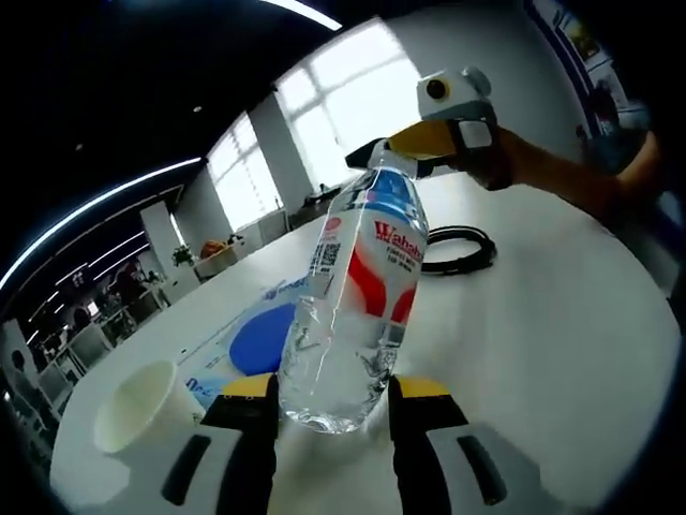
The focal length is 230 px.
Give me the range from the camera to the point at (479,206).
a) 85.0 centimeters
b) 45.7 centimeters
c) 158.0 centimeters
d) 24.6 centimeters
b

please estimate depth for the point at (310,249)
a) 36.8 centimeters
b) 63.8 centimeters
b

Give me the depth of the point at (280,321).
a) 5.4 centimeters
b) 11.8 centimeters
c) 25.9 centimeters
c

